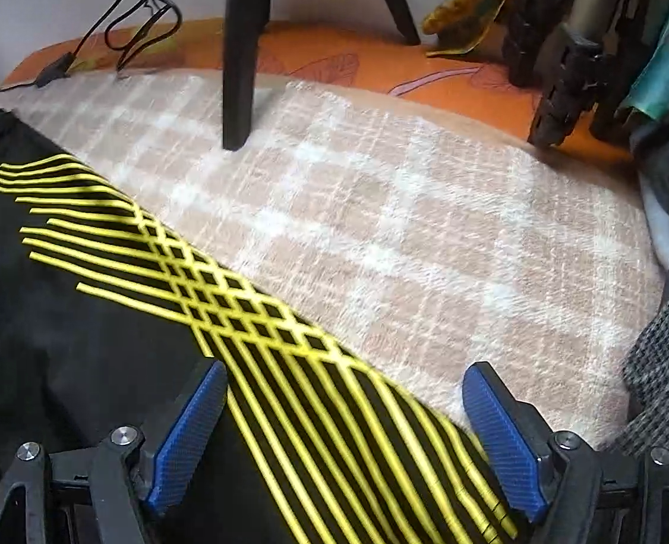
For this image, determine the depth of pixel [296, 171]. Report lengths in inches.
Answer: Maybe 6.0in.
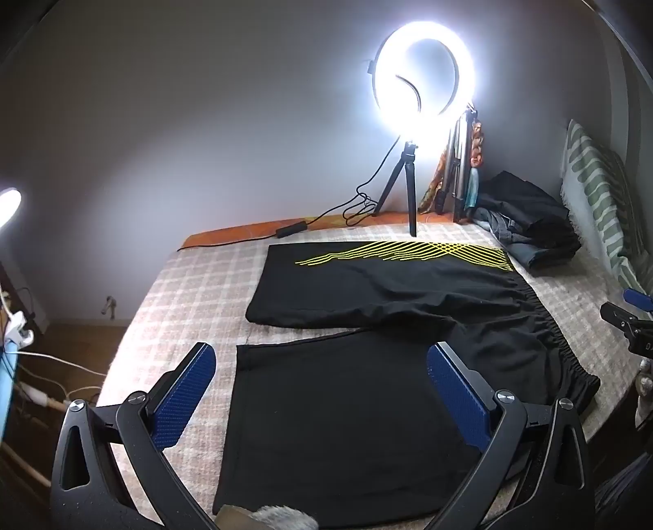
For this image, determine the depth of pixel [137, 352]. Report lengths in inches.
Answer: Maybe 11.7in.
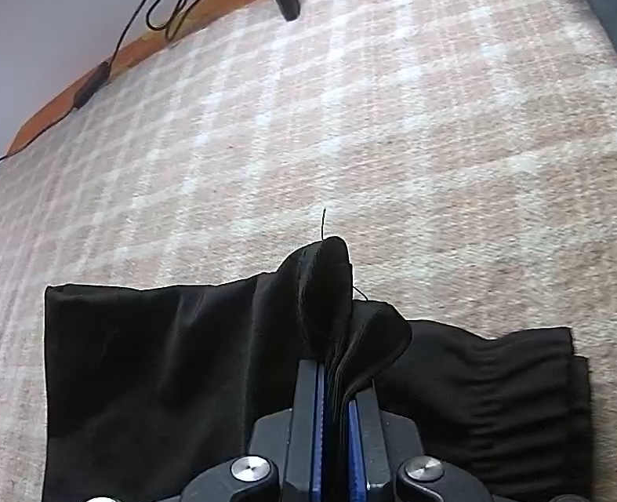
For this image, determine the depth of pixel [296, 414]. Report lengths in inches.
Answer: Maybe 3.7in.
